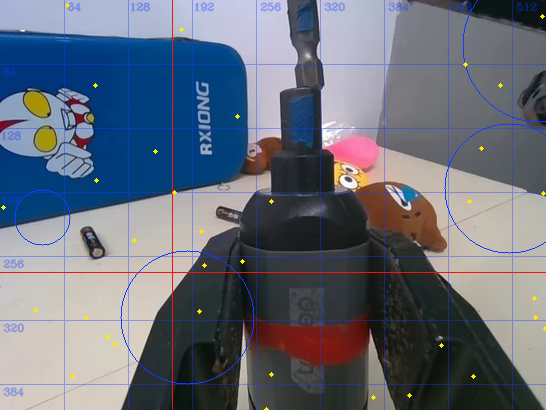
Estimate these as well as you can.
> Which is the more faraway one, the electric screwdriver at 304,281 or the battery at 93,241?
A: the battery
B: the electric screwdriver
A
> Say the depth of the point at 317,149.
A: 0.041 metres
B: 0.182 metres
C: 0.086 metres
C
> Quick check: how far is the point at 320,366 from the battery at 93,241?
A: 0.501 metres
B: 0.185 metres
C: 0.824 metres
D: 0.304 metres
D
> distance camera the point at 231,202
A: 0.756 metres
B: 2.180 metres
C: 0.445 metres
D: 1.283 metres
C
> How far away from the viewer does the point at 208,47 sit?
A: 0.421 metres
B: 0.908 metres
A
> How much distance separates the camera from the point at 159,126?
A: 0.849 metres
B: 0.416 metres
B
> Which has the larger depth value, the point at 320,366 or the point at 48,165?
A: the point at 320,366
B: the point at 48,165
B
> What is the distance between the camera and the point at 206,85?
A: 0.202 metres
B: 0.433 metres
B
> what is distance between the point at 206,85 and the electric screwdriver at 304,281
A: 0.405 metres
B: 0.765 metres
A
